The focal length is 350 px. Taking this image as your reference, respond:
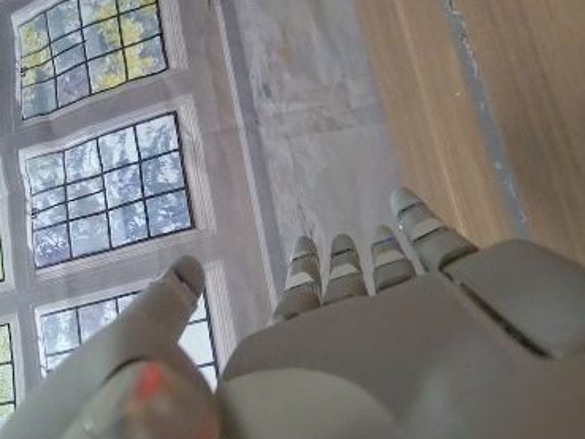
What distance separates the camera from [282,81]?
1.684ft

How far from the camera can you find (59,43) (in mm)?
567

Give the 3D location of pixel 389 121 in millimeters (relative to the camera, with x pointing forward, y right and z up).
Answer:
(472, 128, 121)

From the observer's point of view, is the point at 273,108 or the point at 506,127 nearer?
the point at 506,127

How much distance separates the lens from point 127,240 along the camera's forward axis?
0.513 meters

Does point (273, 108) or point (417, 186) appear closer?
point (417, 186)

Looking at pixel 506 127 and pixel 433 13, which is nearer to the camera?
pixel 506 127

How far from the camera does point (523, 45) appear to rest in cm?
17.6

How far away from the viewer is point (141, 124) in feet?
1.727

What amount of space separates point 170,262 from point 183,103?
0.711 feet

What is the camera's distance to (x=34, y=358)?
526mm

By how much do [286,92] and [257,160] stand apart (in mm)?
102

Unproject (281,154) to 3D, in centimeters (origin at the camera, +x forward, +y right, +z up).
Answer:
(50.1, -1.7, 8.6)

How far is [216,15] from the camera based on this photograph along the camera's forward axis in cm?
53.2

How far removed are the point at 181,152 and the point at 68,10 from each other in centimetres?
31.2

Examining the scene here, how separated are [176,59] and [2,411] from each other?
565 mm

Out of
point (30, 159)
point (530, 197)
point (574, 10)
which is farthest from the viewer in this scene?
point (30, 159)

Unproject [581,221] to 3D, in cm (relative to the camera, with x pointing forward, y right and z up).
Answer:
(16.9, 13.5, 0.0)

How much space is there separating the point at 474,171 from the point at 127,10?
56.2 centimetres

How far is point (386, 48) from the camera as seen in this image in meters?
0.405

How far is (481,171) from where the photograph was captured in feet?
0.833

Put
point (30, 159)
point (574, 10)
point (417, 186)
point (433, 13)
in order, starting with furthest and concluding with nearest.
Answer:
1. point (30, 159)
2. point (417, 186)
3. point (433, 13)
4. point (574, 10)

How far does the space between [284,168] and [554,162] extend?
1.161 feet
